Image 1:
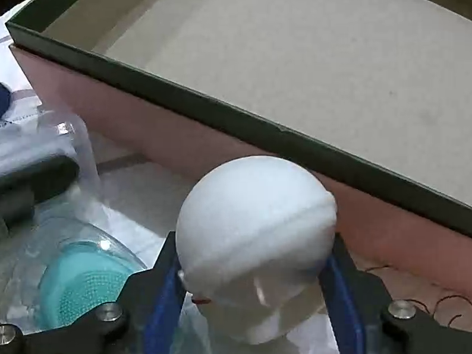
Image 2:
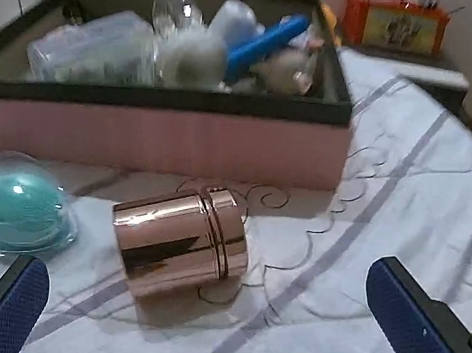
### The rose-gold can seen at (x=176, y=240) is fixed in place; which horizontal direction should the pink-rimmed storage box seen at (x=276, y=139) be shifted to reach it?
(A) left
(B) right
A

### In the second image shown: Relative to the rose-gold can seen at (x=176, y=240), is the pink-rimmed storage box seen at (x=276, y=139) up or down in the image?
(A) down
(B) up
B

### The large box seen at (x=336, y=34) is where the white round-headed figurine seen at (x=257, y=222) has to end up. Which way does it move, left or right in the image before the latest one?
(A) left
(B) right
B

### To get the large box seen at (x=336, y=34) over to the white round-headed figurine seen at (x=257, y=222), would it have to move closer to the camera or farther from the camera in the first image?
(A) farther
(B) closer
B

